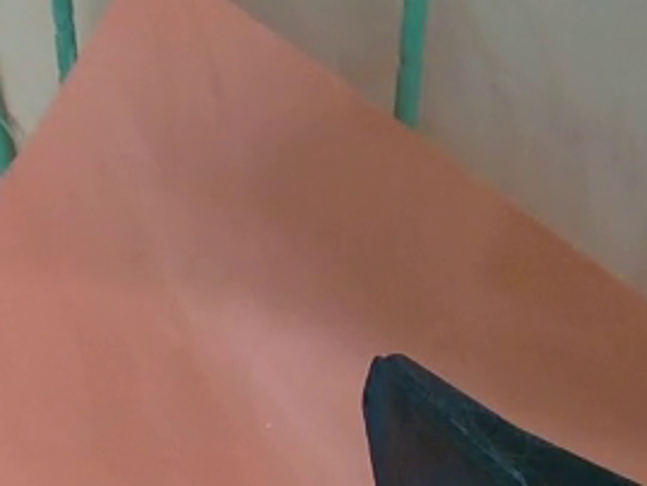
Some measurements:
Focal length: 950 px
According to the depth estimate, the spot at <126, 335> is 8.7 inches from the camera.
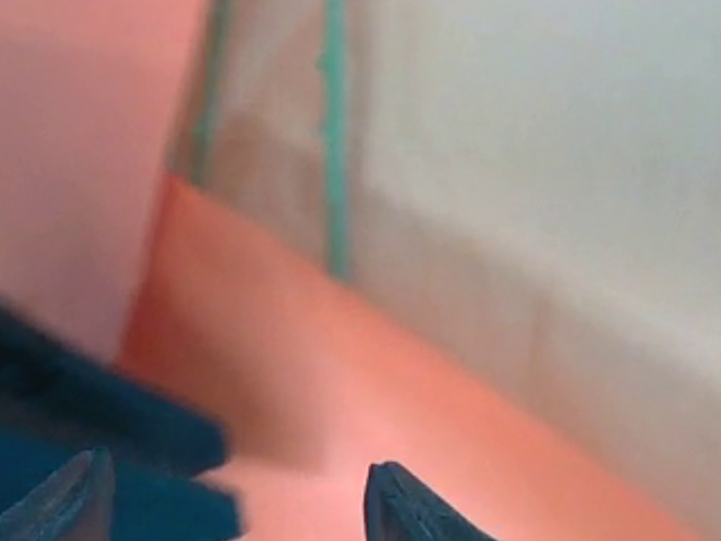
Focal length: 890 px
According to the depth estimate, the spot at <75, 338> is 11.3 inches from the camera.
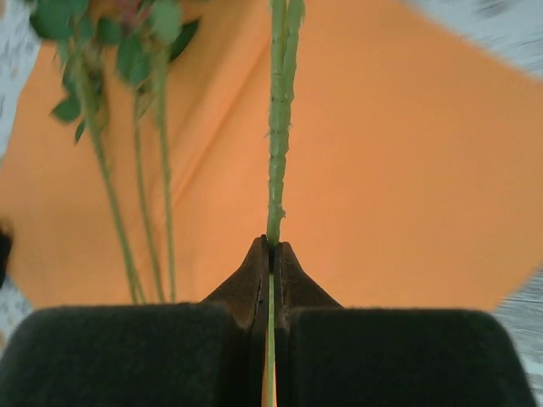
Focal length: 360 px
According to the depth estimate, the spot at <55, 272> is 19.2 inches from the camera.
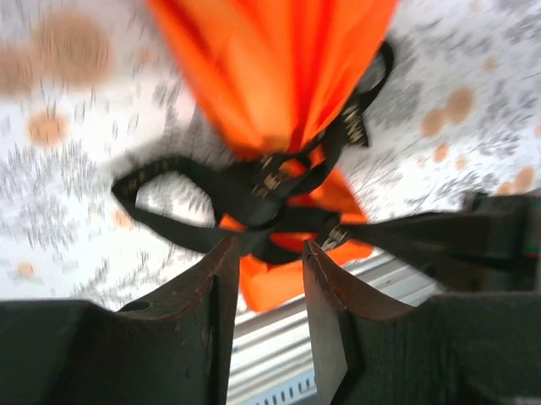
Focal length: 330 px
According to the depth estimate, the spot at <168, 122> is 9.9 inches from the camera.
